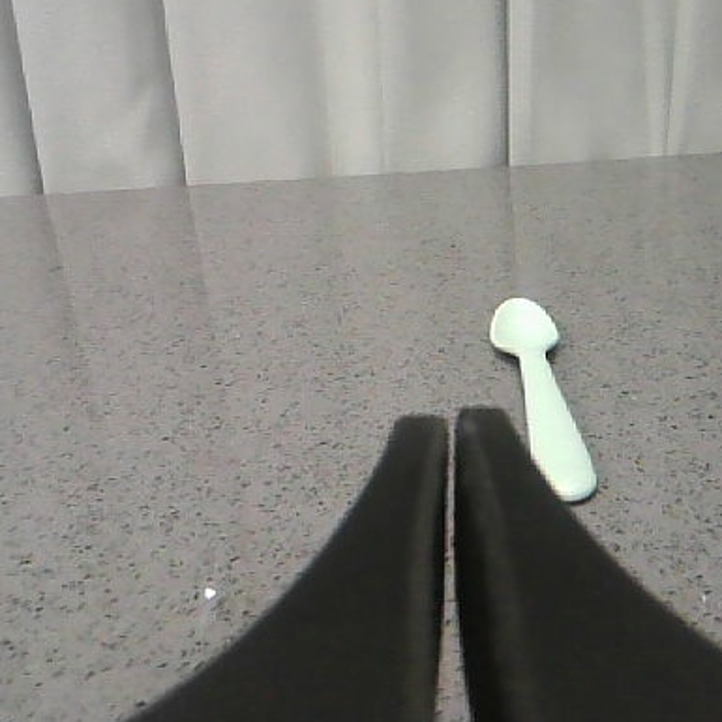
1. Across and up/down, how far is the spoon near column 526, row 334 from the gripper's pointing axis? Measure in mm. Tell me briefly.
Move 43 mm to the right and 129 mm down.
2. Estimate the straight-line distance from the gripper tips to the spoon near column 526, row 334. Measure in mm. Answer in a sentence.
The Euclidean distance from the gripper fingertips to the spoon near column 526, row 334 is 322 mm.
